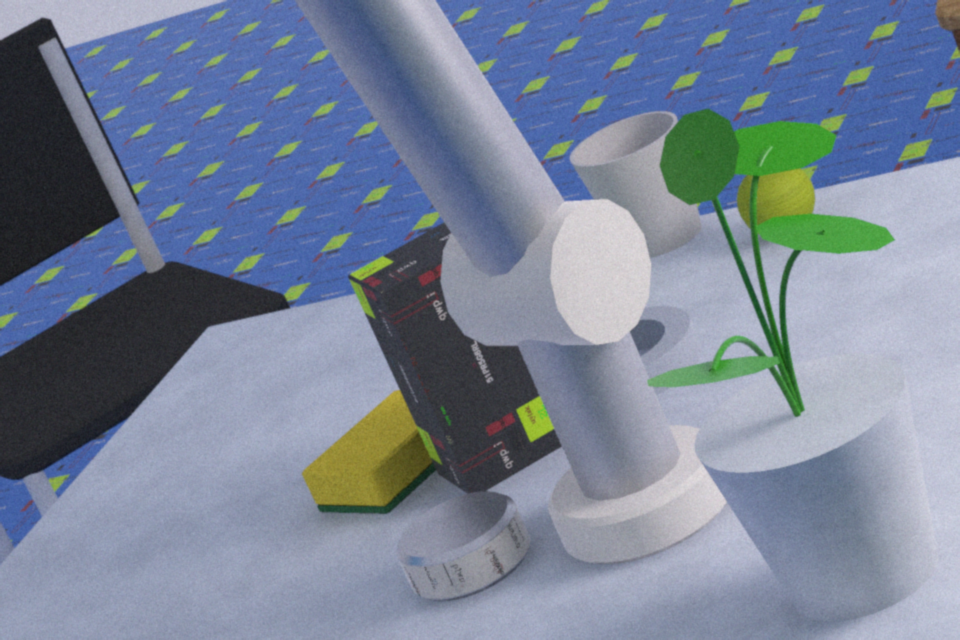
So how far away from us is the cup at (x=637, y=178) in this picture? 2.17 m
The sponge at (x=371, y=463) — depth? 1.97 m
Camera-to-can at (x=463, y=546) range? 1.79 m
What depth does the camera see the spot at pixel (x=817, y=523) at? 1.55 m
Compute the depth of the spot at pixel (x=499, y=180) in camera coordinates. 1.67 m
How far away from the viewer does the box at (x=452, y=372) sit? 1.91 m
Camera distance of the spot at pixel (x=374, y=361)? 2.24 m
